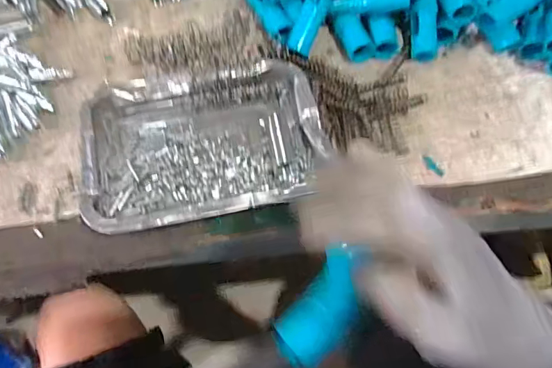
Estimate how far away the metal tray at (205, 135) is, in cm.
48.9
